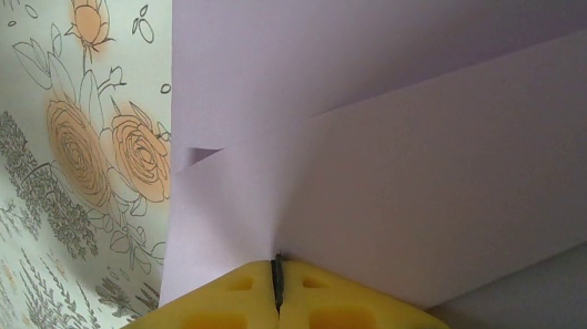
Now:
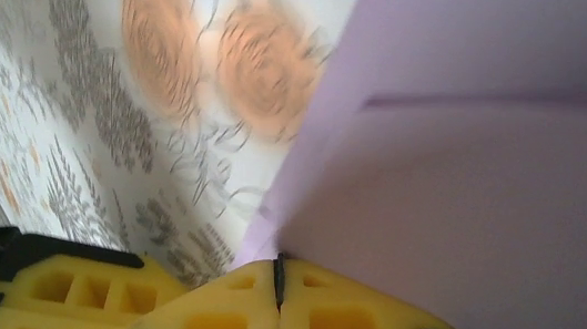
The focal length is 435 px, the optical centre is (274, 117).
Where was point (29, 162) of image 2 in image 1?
[5, 283]
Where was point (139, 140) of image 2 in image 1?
[83, 230]
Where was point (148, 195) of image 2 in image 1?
[101, 275]
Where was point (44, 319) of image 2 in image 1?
out of view
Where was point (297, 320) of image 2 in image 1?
on the gripper
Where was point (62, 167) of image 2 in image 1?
[34, 277]
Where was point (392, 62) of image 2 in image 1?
[198, 132]
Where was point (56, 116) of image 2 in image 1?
[19, 231]
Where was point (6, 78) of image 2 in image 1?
out of view
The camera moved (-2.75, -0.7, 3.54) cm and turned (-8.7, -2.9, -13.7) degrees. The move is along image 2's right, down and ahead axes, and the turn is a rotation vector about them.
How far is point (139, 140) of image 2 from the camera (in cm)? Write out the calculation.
Match in image 1: (83, 230)
Lens distortion: small
With the camera's turn undone = (83, 230) rotated by (8.7, 2.9, 13.7) degrees = (99, 117)
Parallax in x = 99 - 139 = -40 px
Pixels from centre = 99 - 274 = -175 px
Depth = (focal length · move right - pixels from centre · move ahead) / parallax = (435 · (-2.75) - (-175) · 3.54) / (-40) = (-1196.25 - (-619.5)) / (-40) = -576.75 / (-40) = 14.4 cm
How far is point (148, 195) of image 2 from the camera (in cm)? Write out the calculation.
Match in image 1: (101, 275)
Lens distortion: small
With the camera's turn undone = (101, 275) rotated by (8.7, 2.9, 13.7) degrees = (108, 162)
Parallax in x = 108 - 148 = -40 px
Pixels from centre = 108 - 274 = -166 px
Depth = (focal length · move right - pixels from centre · move ahead) / parallax = (435 · (-2.75) - (-166) · 3.54) / (-40) = (-1196.25 - (-587.64)) / (-40) = -608.61 / (-40) = 15.2 cm
